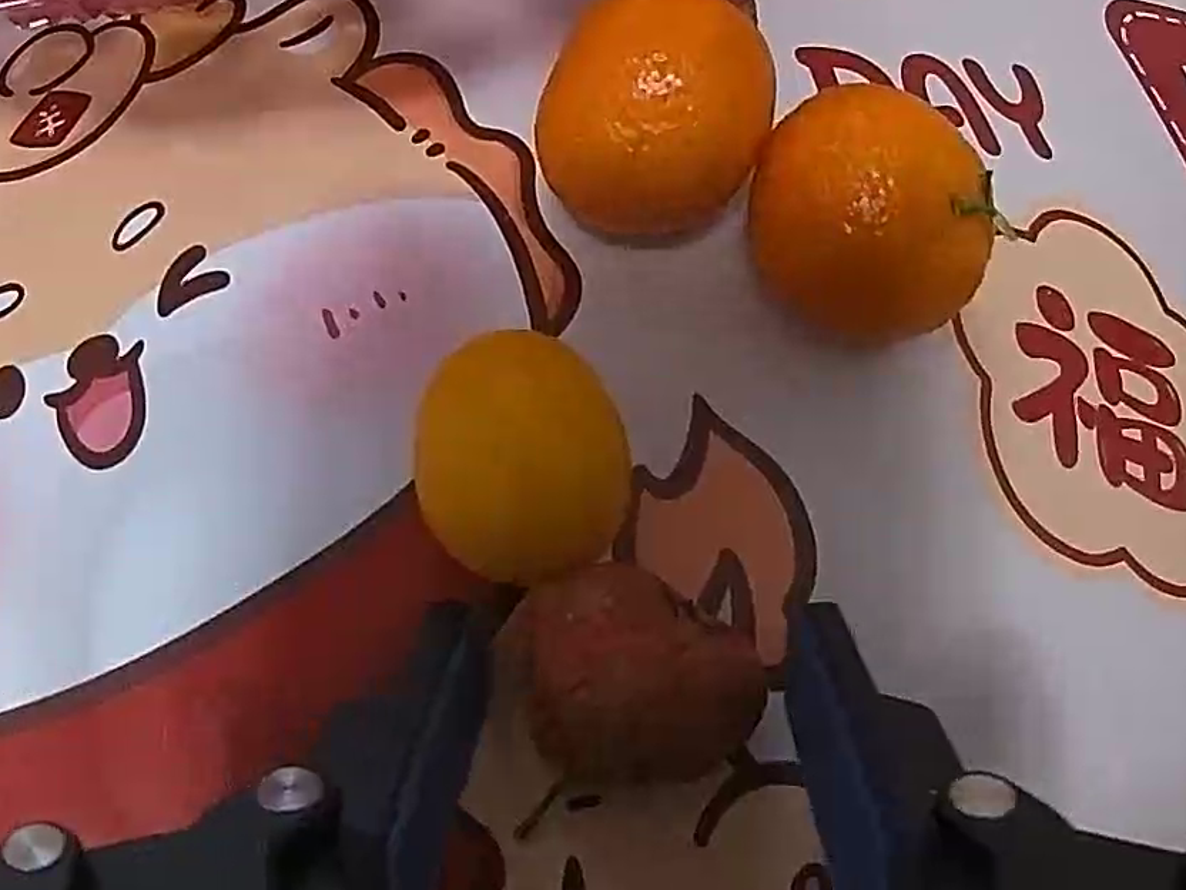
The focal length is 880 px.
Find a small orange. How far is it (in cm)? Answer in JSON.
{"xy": [663, 86], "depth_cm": 12.9}
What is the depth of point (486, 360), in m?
0.120
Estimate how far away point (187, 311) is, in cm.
14.2
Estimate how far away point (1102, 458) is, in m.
0.159
